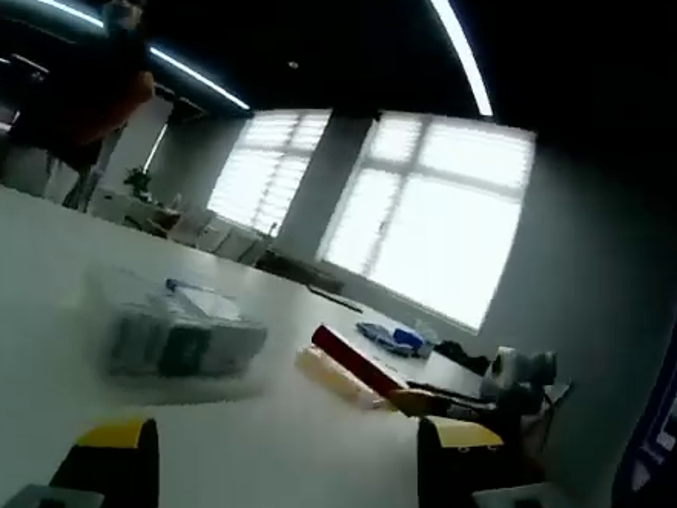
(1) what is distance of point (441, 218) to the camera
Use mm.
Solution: 2818 millimetres
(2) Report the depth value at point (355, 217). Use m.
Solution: 3.359 metres
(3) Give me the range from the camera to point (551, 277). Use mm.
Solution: 2112 millimetres
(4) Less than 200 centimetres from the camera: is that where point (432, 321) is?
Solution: no
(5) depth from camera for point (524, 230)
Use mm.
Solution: 2338 millimetres
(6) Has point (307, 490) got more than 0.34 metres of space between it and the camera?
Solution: no
